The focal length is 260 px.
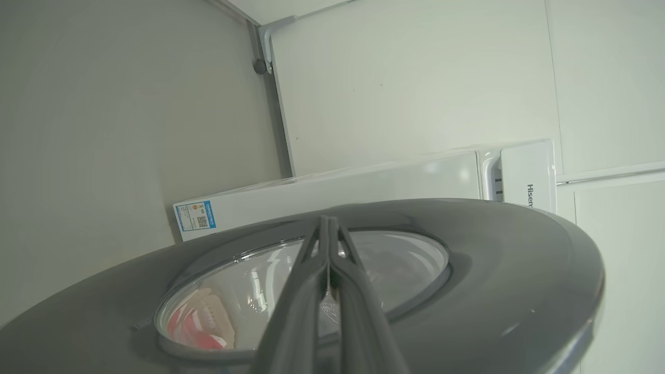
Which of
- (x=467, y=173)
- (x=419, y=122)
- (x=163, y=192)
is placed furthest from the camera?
(x=419, y=122)

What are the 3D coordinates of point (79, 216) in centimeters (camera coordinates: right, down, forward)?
(-44.3, 5.3, 42.2)

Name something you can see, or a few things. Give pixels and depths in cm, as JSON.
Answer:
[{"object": "white wall panel", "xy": [415, 77], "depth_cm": 80.0}]

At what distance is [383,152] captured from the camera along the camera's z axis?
0.856m

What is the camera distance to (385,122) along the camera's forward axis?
842 mm

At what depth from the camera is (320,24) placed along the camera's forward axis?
0.874 meters

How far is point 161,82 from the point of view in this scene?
2.024 feet

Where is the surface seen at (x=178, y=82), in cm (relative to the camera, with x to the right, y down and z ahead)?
(-41.7, -27.7, 66.6)

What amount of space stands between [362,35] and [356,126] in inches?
11.94

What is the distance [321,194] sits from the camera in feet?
1.588

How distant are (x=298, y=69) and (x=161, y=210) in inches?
25.47

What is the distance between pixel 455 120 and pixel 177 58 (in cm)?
82.7

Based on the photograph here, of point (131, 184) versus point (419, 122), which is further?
point (419, 122)

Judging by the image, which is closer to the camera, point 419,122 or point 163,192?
point 163,192

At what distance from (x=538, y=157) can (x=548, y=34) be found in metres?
0.569

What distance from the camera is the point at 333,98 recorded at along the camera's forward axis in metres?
0.885

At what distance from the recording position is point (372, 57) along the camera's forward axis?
2.726 feet

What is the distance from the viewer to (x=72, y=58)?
440mm
